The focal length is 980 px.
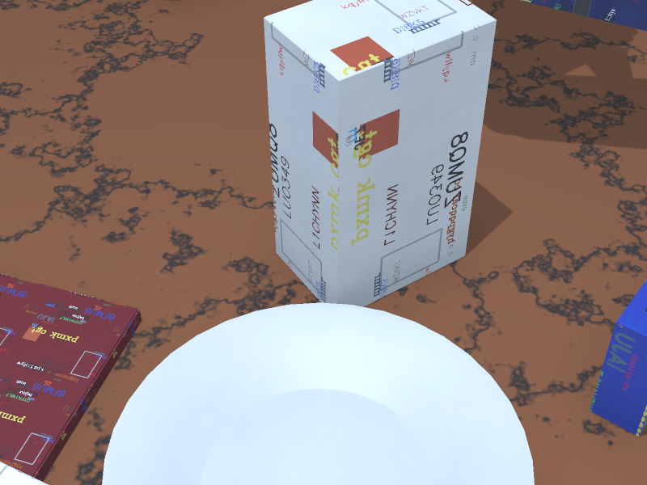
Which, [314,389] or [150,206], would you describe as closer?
[314,389]

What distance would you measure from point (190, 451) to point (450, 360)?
0.459 ft

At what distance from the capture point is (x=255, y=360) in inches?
20.47

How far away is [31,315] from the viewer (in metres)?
0.547

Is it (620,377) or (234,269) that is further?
(234,269)

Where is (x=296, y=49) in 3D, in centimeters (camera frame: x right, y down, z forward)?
(-1.3, -9.2, 46.7)

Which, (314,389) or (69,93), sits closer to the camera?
(314,389)

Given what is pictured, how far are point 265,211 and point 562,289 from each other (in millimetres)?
189

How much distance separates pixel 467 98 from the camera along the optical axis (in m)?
0.504

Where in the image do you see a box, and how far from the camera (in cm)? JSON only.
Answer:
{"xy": [374, 139], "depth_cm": 48.2}

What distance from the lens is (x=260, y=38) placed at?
2.528 ft

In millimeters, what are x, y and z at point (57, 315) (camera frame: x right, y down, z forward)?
(-148, 41, 547)

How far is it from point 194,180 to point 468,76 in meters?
0.223

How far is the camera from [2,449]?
1.586 ft

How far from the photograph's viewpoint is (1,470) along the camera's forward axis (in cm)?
30.1

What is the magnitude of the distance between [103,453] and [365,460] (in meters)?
0.131

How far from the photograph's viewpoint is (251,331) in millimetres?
525

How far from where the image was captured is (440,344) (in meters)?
0.514
